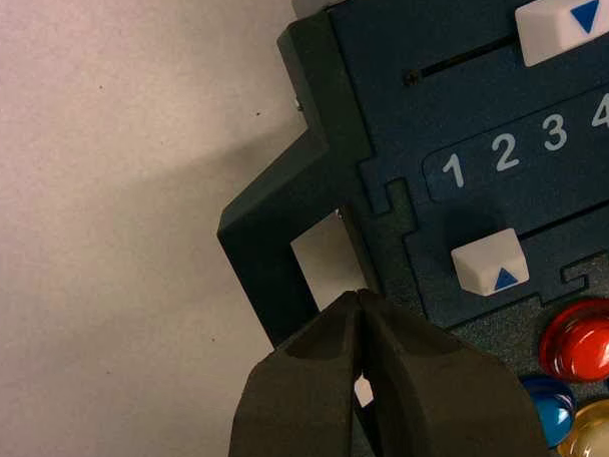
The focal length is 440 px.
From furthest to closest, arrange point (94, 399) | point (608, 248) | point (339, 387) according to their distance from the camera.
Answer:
point (94, 399) > point (608, 248) > point (339, 387)

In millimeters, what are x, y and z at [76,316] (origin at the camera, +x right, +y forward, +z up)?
(-110, 215, -43)

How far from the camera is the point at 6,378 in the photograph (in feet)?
0.736

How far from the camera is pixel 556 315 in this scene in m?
0.139

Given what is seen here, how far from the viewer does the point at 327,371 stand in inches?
3.25

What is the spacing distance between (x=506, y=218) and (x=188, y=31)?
13.8cm

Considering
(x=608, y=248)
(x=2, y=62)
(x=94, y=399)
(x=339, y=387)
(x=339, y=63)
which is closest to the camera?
(x=339, y=387)

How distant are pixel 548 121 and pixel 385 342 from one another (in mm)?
75

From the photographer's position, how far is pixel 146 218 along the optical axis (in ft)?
0.658

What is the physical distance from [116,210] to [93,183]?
0.048ft

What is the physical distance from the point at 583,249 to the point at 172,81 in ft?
0.537

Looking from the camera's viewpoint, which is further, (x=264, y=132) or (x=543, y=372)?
(x=264, y=132)

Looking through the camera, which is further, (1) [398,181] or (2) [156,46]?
(2) [156,46]

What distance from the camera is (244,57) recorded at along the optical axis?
0.179 meters

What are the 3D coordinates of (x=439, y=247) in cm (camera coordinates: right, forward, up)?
(3.9, 12.5, -0.5)

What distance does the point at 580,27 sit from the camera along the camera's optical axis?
0.307ft

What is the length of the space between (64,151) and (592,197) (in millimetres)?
198

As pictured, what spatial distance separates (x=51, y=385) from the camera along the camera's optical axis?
0.748 feet

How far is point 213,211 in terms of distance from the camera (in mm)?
202

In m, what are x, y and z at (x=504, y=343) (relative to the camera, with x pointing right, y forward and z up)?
(0.067, 0.142, -0.039)

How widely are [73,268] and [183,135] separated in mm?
82

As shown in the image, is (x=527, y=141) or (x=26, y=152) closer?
(x=527, y=141)

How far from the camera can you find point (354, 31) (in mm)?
101
